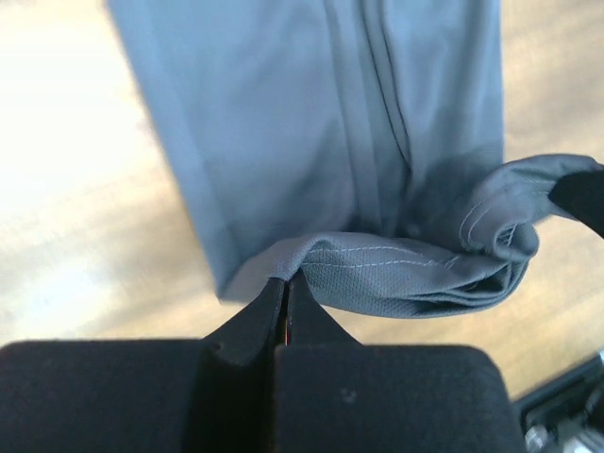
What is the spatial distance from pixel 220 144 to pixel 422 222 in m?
0.134

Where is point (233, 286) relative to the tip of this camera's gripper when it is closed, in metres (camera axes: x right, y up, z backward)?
(-0.035, -0.014, -0.067)

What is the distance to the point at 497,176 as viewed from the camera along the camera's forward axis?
0.186 m

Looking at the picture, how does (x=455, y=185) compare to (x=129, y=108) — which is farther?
(x=455, y=185)

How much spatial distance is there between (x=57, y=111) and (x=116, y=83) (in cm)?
3.0

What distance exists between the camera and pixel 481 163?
24.5cm

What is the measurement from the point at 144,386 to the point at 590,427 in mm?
490

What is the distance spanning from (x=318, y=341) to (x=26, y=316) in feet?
0.617

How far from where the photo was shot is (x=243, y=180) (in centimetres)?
21.0

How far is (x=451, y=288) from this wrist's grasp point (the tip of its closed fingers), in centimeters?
7.6

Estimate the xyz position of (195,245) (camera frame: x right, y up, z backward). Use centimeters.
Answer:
(-6.2, -0.8, -21.1)

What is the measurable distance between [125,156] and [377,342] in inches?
8.20

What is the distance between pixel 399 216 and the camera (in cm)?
24.1

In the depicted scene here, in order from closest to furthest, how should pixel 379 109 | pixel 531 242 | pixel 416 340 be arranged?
pixel 531 242
pixel 379 109
pixel 416 340

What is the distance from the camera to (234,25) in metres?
0.187

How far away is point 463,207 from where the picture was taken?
0.196m

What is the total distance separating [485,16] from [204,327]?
0.256m

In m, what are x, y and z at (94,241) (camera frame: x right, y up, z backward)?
(-0.110, -0.005, -0.193)

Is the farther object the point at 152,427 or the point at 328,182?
the point at 328,182

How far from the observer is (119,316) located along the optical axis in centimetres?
20.8

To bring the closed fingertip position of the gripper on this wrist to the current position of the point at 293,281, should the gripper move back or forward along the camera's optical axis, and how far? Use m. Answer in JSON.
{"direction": "back", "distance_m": 0.021}

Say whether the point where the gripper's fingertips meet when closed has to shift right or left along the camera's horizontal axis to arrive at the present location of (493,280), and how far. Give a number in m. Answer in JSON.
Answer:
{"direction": "right", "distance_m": 0.098}

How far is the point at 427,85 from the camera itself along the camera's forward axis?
22.5 cm

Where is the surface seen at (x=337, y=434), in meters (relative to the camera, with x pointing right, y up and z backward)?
(0.003, -0.016, -0.029)

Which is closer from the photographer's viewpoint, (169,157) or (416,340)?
(169,157)

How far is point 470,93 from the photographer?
0.758 ft

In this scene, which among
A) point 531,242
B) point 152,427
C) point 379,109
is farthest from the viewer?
point 379,109
